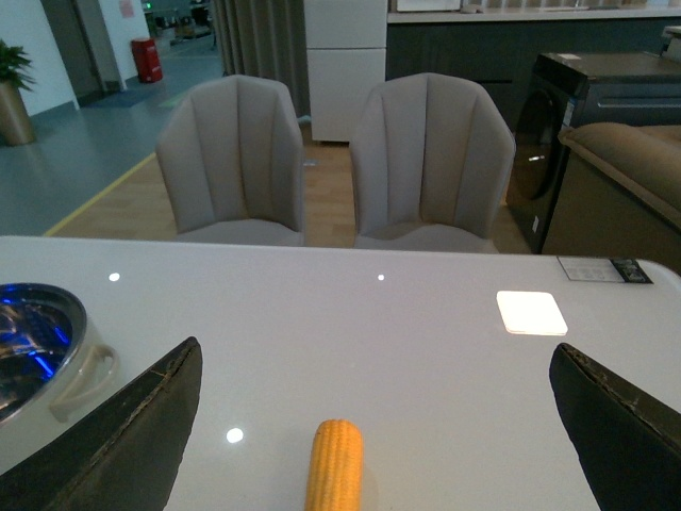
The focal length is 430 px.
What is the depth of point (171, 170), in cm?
120.4
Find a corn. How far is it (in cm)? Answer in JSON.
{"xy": [335, 463], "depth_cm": 37.9}
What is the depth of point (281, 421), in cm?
48.5
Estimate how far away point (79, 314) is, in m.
0.434
